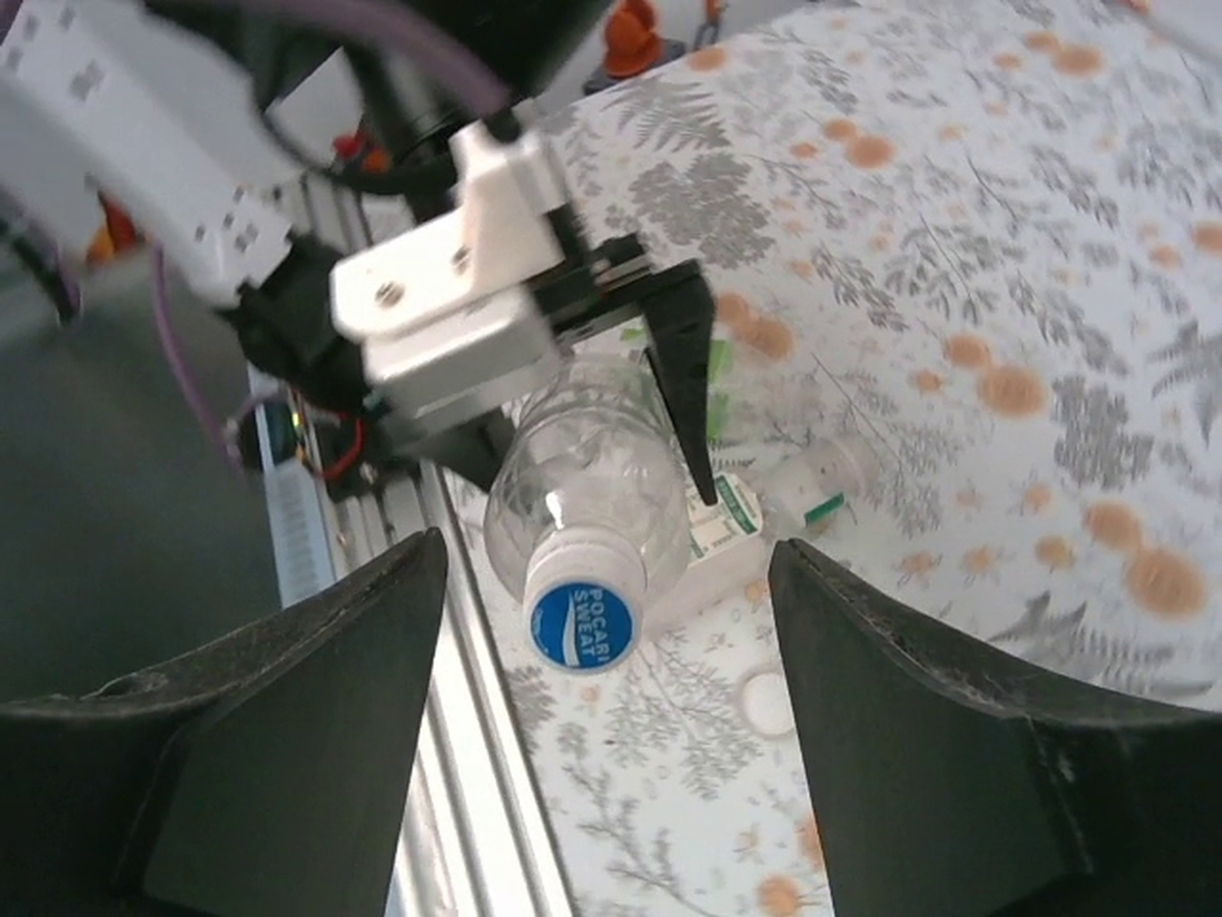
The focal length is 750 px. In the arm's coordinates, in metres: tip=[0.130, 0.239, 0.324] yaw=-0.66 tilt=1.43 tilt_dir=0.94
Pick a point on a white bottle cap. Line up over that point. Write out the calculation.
White bottle cap: pixel (583, 602)
Spot straight below the gripper: (631, 610)
Gap right in the picture ≈ -0.011 m
Gap up in the picture ≈ 0.001 m
Picture right, in the arm's axes = (cos(yaw), sin(yaw)) = (cos(-0.66), sin(-0.66)) = (0.790, -0.613)
Picture up, in the arm's axes = (-sin(yaw), cos(yaw)) = (0.613, 0.790)
Move = gap right × picture right + gap up × picture up = -0.011 × (0.790, -0.613) + 0.001 × (0.613, 0.790) = (-0.008, 0.008) m
New position = tip + move = (0.130, 0.239) + (-0.008, 0.008) = (0.122, 0.247) m
Distance to move = √((-0.008)² + 0.008²) = 0.011 m
Lined up before moving (within 0.02 m)? 0.011 < 0.02, so yes
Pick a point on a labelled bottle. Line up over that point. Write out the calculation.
Labelled bottle: pixel (587, 530)
Spot straight below the gripper: (631, 610)
Gap right in the picture ≈ -0.012 m
Gap up in the picture ≈ 0.024 m
Picture right, in the arm's axes = (cos(yaw), sin(yaw)) = (cos(-0.66), sin(-0.66)) = (0.790, -0.613)
Picture up, in the arm's axes = (-sin(yaw), cos(yaw)) = (0.613, 0.790)
Move = gap right × picture right + gap up × picture up = -0.012 × (0.790, -0.613) + 0.024 × (0.613, 0.790) = (0.005, 0.026) m
New position = tip + move = (0.130, 0.239) + (0.005, 0.026) = (0.135, 0.265) m
Distance to move = √(0.005² + 0.026²) = 0.026 m
Lined up before moving (within 0.02 m)? 0.026 ≥ 0.02, so no
